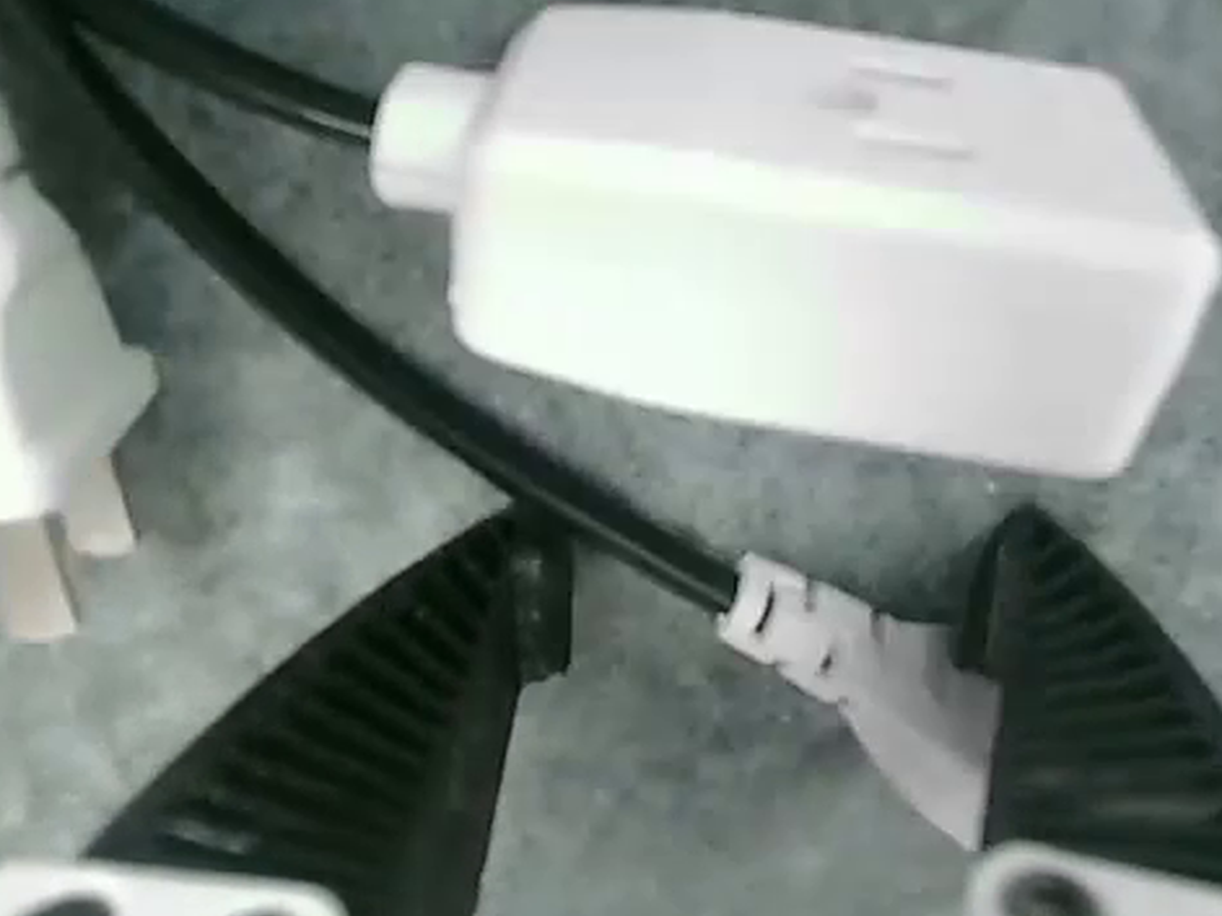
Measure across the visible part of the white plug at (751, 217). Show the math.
Physical size ≈ 5.6 cm
Edges: (374, 155), (1211, 294)
Apparent size = √((1211 - 374)² + (294 - 155)²) = 848 px
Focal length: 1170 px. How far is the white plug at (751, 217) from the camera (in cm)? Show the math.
Distance = focal length · physical size / apparent size = 1170 · 5.6 / 848 = 7.7 cm
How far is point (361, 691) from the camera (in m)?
0.093
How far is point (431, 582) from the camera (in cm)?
10.4
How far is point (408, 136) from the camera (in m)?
0.081
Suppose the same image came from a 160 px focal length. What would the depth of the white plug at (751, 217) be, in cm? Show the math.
Distance = focal length · physical size / apparent size = 160 · 5.6 / 848 = 1.1 cm
